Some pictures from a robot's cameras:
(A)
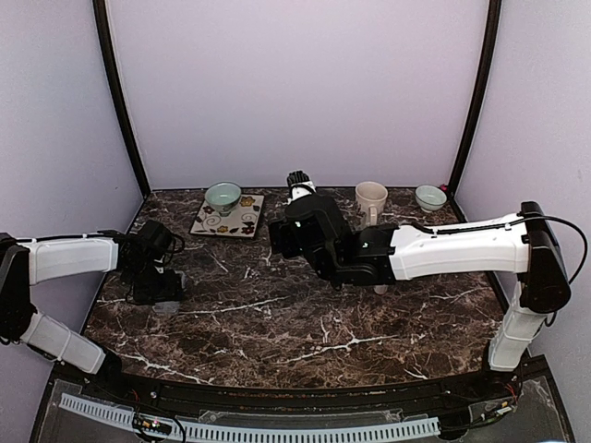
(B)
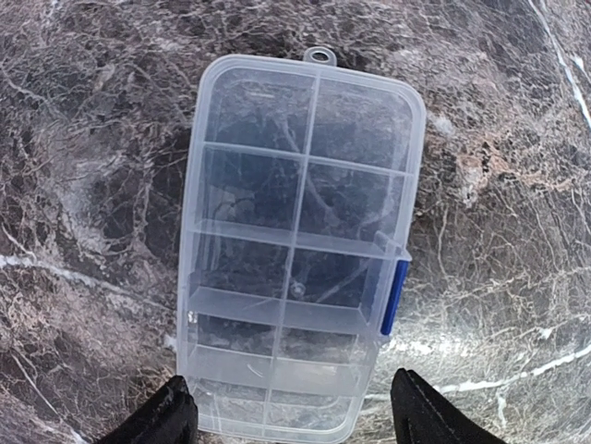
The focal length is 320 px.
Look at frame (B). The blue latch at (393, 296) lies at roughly 9.0 centimeters from the camera.
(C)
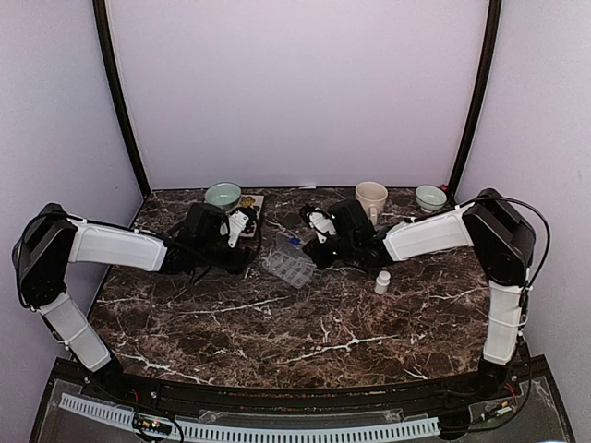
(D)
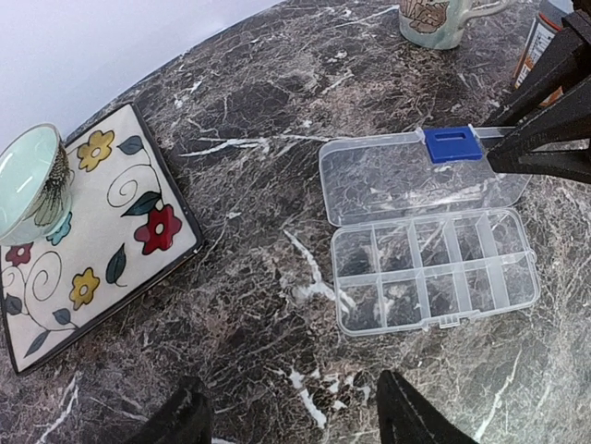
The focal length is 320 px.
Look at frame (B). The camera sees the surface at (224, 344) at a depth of 11.4 centimeters.
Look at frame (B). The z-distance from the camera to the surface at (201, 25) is 9.6 centimeters.
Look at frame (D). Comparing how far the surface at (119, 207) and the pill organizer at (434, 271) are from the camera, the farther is the surface at (119, 207).
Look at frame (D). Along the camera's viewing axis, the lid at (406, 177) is 15.4 centimeters out.
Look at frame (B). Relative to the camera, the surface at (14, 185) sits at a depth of 10.3 centimeters.
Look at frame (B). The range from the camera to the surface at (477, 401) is 12.4 centimeters.
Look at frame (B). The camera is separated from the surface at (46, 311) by 11.3 centimeters.
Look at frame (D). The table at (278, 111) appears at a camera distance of 27.1 centimeters.
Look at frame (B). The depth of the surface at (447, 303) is 11.4 centimeters.
